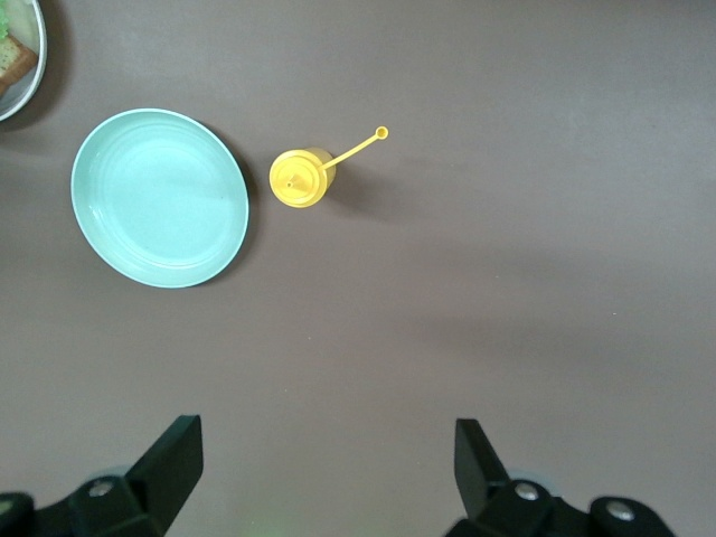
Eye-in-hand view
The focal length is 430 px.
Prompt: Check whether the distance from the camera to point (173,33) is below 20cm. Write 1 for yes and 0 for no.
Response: 0

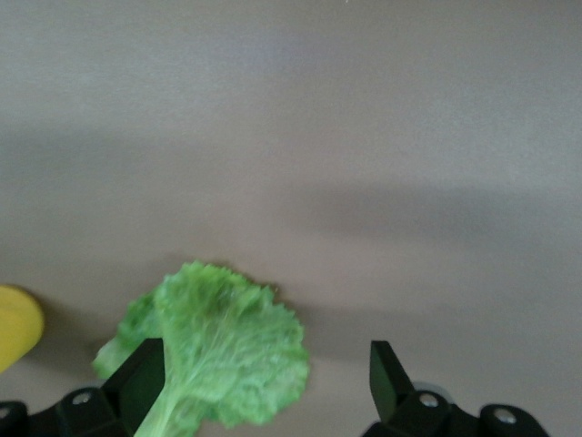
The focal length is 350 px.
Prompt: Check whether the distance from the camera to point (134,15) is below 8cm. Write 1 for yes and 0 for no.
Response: 0

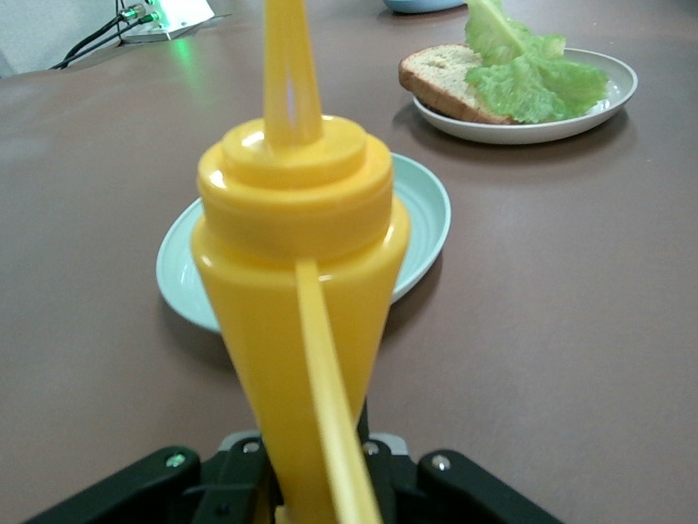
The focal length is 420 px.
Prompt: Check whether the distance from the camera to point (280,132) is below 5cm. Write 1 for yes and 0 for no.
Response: 0

